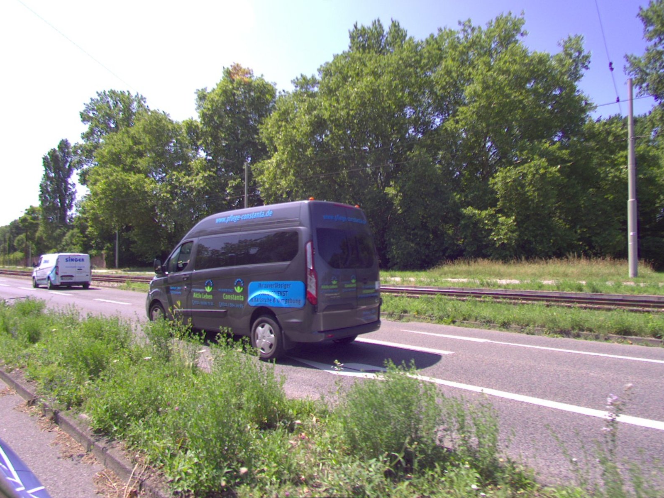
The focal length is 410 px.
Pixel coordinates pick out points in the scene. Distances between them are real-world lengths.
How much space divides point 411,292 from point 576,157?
3555cm

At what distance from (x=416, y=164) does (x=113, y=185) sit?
111ft

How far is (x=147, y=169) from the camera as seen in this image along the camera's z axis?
1998 inches

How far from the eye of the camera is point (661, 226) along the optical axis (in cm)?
3913

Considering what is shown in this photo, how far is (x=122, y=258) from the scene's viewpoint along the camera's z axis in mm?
57731

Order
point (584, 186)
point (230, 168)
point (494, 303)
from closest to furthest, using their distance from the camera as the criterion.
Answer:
point (494, 303)
point (584, 186)
point (230, 168)

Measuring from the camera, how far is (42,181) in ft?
252

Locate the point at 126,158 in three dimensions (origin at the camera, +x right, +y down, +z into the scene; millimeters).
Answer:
(-26399, -11276, 53106)

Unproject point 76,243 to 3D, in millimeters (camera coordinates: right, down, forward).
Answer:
(-38327, -835, 62045)

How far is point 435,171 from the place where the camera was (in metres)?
34.0

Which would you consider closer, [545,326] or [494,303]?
[545,326]

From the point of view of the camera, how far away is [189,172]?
49.2 meters

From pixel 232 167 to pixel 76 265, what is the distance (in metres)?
30.8

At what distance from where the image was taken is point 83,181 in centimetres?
5710

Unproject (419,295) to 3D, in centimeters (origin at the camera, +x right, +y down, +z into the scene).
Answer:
(117, 61, 557)

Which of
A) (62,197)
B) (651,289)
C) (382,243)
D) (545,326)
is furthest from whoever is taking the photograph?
(62,197)

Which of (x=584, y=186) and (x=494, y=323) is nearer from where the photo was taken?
(x=494, y=323)

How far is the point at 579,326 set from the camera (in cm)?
869

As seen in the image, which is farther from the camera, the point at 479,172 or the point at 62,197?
the point at 62,197

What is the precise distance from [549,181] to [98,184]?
48427mm

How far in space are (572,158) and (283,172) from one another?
23404 mm

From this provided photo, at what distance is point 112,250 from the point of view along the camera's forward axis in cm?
5735

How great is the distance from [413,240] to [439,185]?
31.6 metres
